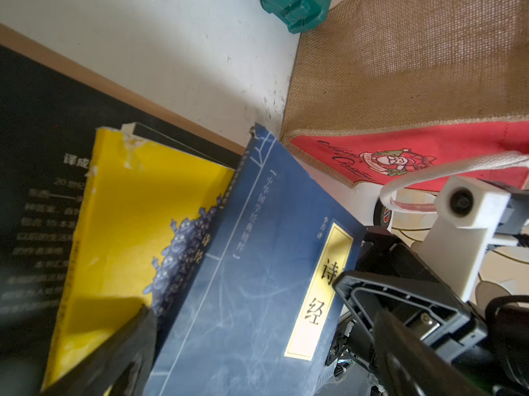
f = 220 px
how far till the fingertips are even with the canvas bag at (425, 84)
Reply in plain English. Projected onto the approach axis, the distance from the fingertips to the canvas bag at (425, 84) comes to 17.8 centimeters.
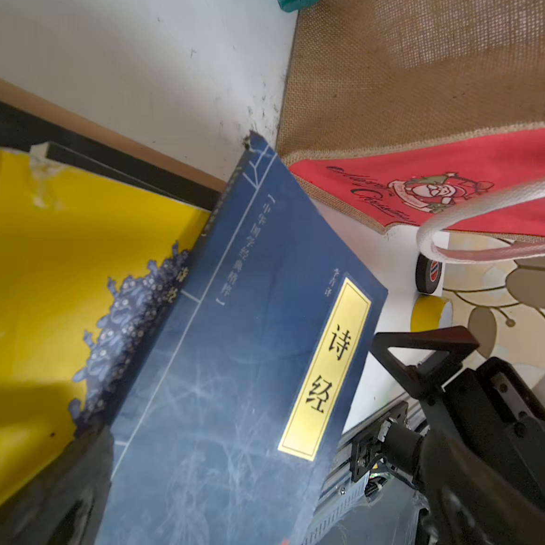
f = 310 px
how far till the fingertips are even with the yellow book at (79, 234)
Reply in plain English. Projected onto the approach axis, the distance from the fingertips to the yellow book at (79, 234) comes to 2.2 centimeters.
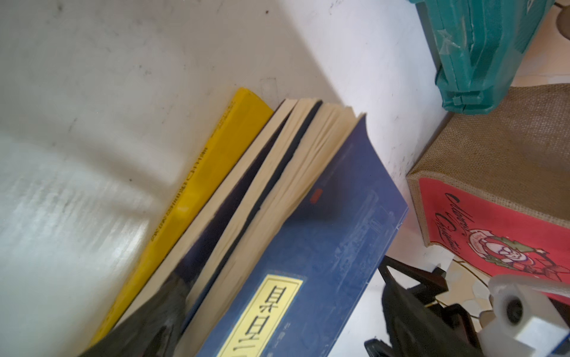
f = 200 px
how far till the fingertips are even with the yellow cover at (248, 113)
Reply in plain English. Projected onto the approach axis, the distance from the fingertips to the yellow cover at (248, 113) comes to 5.5 centimeters.
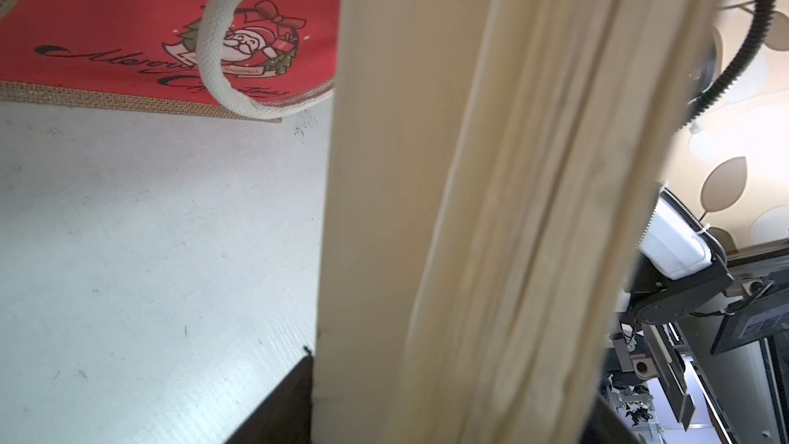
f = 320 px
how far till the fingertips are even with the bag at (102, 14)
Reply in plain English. Projected onto the approach axis, the distance from the fingertips to the bag at (102, 14) comes to 14.7 centimeters.
